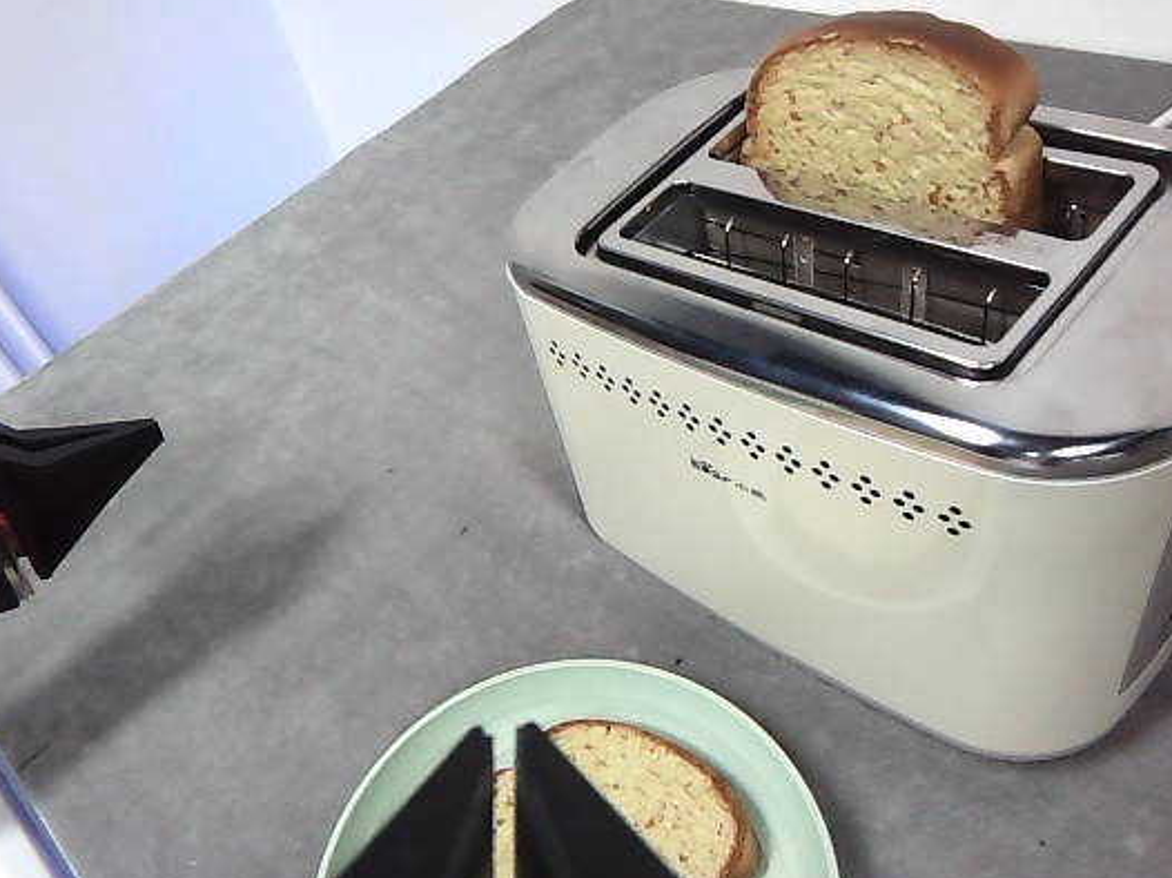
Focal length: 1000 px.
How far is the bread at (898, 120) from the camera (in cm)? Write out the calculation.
Real size ≈ 8.9 cm
Opposite edges: (747, 120), (1026, 120)
Size in the image = 1026 - 747 = 279 px
Distance from the camera = focal length × real size / size in the image = 1000 × 8.9 / 279 = 31.9 cm
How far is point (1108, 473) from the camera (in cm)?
25.4
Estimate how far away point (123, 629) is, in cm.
56.5
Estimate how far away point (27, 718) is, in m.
0.541
